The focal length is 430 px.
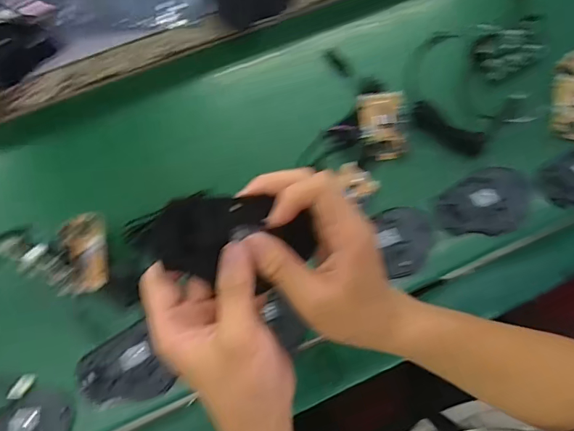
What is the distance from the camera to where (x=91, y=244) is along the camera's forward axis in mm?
490

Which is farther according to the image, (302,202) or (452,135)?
(452,135)

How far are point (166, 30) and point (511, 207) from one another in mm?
518

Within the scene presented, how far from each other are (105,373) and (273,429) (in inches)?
9.68

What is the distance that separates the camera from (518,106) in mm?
499

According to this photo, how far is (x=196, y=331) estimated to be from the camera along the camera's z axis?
0.941ft

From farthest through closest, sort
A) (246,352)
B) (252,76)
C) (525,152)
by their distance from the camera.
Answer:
(252,76) > (525,152) > (246,352)

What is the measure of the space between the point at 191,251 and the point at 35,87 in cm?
46.9

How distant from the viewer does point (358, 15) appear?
23.64 inches

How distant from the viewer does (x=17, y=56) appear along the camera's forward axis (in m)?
0.617

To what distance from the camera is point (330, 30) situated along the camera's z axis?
1.956ft

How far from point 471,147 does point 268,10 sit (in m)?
0.341

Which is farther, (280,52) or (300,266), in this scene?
(280,52)

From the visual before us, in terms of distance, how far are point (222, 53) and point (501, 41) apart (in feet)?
1.183

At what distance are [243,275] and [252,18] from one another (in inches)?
17.91

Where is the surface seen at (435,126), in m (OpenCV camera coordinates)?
(0.181, -0.108, 0.514)

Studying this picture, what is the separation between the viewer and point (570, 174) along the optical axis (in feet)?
1.573

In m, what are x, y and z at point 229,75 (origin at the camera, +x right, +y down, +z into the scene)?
(-0.075, -0.187, 0.590)

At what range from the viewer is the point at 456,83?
537mm

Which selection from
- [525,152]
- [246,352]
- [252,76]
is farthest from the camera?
[252,76]

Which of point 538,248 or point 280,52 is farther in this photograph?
point 280,52

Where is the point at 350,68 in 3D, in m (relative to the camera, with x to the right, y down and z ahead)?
(0.085, -0.196, 0.575)

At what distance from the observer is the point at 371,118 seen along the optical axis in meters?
0.519
